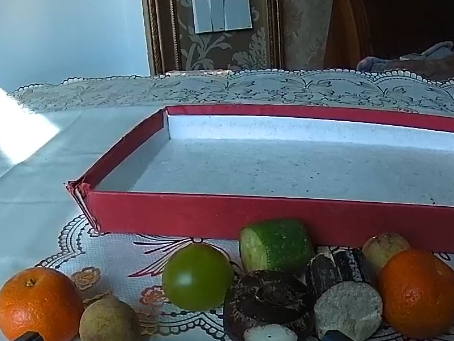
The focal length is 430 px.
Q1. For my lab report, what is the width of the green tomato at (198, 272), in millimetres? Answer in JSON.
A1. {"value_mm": 31}

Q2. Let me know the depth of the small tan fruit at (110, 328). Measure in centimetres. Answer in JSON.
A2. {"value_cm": 17.5}

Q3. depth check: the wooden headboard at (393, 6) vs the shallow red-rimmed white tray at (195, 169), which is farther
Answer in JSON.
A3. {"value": "wooden headboard"}

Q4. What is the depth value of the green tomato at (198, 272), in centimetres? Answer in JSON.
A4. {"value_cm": 19.7}

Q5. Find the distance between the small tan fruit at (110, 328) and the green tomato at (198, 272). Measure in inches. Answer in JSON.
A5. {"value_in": 1.9}

